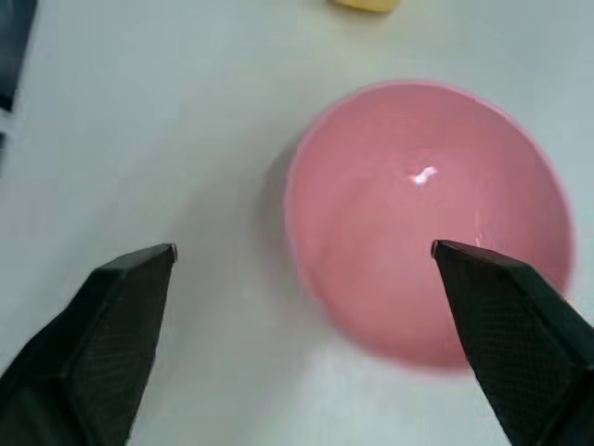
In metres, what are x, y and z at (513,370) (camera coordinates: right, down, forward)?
(0.042, 0.028, 0.069)

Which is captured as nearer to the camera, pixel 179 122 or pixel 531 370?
pixel 531 370

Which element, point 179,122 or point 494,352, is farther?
point 179,122

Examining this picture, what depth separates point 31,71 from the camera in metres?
0.231

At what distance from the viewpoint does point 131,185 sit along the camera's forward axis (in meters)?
0.218

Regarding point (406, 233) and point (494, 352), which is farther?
point (406, 233)

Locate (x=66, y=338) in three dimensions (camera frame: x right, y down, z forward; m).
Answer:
(-0.037, 0.019, 0.059)

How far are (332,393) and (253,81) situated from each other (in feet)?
0.651

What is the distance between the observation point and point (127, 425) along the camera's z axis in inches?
2.82

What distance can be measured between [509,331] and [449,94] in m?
0.159

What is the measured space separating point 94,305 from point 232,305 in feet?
0.462

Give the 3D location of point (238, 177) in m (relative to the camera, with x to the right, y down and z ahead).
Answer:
(-0.033, -0.027, 0.225)

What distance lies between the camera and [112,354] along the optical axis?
6.5 cm

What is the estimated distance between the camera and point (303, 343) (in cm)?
20.1

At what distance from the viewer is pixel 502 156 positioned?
0.206 m

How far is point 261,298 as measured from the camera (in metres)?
0.205

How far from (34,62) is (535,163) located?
1.012 ft

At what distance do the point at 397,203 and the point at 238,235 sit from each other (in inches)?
3.77

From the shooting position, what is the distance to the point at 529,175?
20.1 centimetres

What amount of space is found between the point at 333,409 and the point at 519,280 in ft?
0.506

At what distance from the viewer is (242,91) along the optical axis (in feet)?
0.794
